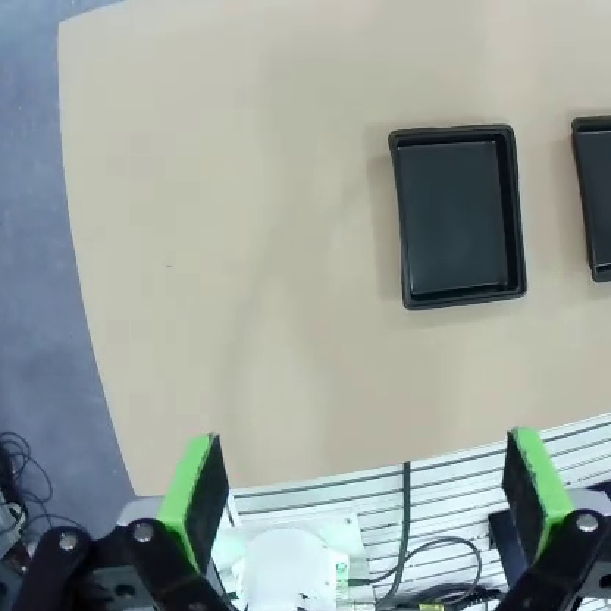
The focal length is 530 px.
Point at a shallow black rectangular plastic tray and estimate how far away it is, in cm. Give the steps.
Position in the image: (454, 174)
Edges: (451, 129), (466, 303)
Size in the image = √((466 - 451)² + (303 - 129)²) = 175 px
Physical size ≈ 18.8 cm
Depth = focal length · physical size / size in the image = 530 · 18.8 / 175 = 56.9 cm
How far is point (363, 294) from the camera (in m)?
0.58
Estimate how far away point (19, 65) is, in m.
1.29
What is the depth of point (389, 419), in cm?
60.0
